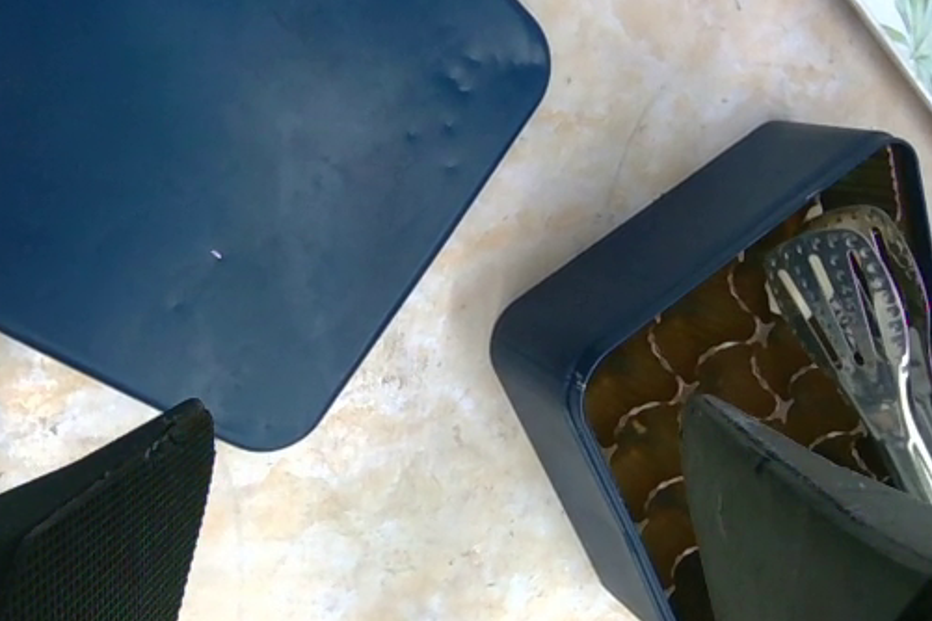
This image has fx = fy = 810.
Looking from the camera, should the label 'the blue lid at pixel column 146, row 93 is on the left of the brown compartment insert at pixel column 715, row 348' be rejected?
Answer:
no
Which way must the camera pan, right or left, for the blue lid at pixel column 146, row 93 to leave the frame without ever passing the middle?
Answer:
right
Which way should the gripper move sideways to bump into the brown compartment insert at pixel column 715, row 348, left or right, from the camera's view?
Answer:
right
